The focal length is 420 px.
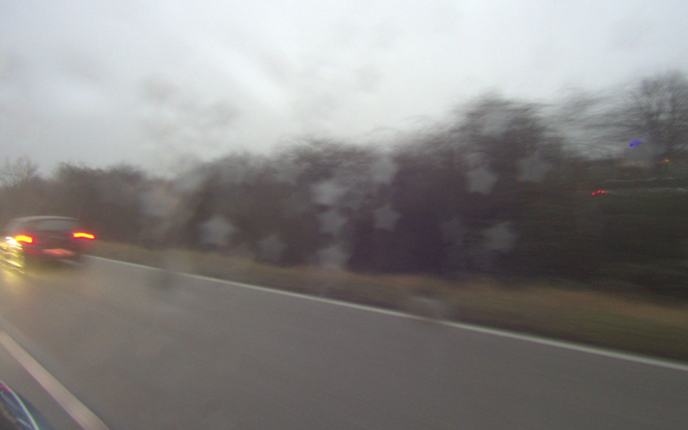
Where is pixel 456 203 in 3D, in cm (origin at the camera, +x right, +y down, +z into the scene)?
(284, -29, 1037)

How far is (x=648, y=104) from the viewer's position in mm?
10774

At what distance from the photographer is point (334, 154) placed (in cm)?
1890

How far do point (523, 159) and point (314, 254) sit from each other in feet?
22.8

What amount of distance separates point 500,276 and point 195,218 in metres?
15.5

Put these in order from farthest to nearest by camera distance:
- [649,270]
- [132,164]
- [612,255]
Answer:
[132,164] → [612,255] → [649,270]

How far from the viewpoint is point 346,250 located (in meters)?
12.4

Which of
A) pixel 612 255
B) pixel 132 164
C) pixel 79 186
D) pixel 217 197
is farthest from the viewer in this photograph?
pixel 79 186

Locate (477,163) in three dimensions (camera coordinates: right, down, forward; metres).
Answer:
(3.43, -1.29, 10.51)

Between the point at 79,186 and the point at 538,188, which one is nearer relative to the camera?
the point at 538,188

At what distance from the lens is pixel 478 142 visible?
46.2 ft

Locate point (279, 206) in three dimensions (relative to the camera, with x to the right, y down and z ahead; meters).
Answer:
(-2.42, -0.30, 15.75)

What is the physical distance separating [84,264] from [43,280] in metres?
0.86

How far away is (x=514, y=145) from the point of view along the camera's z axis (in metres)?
11.0

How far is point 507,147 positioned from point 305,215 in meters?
7.05

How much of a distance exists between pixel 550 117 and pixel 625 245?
5.14 metres

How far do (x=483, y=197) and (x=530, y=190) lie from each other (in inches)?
63.6

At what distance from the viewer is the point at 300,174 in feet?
53.5

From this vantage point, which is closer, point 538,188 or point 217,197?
point 538,188

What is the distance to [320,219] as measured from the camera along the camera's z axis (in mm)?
14092

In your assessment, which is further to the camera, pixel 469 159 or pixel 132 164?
pixel 132 164

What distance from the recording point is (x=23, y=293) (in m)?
8.54

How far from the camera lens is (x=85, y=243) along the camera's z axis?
10.3m
